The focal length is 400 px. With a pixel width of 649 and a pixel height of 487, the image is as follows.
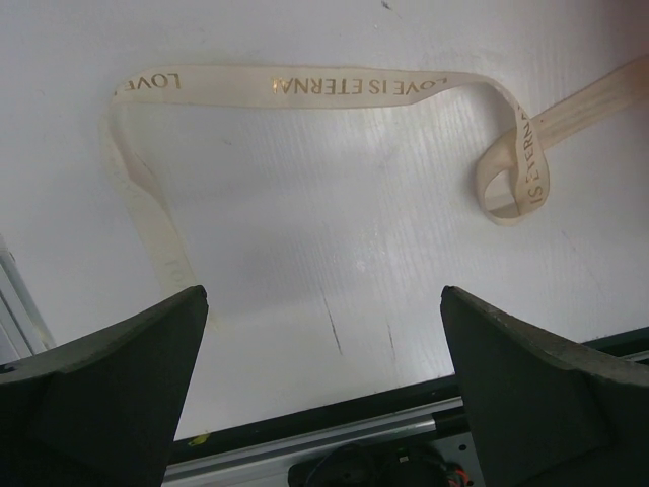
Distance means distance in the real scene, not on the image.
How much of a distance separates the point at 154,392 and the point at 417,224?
8.45 inches

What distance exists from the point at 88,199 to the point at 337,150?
6.73 inches

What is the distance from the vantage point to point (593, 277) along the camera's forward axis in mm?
300

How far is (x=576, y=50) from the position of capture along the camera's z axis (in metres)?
0.250

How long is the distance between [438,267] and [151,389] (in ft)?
0.751

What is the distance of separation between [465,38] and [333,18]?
0.274 feet

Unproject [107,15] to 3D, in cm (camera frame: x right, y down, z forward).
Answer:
(-13.0, -13.9, 23.4)

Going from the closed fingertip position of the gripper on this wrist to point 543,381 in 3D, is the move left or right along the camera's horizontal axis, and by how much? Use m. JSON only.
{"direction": "right", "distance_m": 0.045}

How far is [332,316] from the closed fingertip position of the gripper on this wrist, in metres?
0.155

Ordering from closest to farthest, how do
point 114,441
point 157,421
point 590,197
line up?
1. point 114,441
2. point 157,421
3. point 590,197

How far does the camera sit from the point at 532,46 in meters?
0.248

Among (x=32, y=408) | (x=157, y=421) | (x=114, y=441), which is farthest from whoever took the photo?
(x=157, y=421)

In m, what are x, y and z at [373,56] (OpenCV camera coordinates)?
(0.029, -0.121, 0.247)

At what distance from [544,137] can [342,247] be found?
0.155m

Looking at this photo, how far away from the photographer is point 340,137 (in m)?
0.261

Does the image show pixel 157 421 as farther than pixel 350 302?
No

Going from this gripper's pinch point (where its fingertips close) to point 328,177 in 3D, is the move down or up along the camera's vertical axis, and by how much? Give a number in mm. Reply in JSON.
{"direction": "up", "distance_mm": 66}

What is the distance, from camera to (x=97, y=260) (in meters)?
0.280

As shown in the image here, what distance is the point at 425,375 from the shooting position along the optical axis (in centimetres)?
32.1

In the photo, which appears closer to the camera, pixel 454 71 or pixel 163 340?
pixel 163 340

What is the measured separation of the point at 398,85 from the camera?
0.828ft

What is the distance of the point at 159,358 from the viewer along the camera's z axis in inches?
4.26

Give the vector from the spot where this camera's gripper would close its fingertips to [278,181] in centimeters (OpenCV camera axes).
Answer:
(-3.1, -6.3, 11.8)

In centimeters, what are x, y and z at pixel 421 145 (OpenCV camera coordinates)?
(6.3, -6.9, 26.4)

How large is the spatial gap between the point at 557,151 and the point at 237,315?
254 millimetres

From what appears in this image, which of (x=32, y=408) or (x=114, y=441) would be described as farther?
(x=114, y=441)

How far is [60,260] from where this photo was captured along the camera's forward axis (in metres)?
0.279
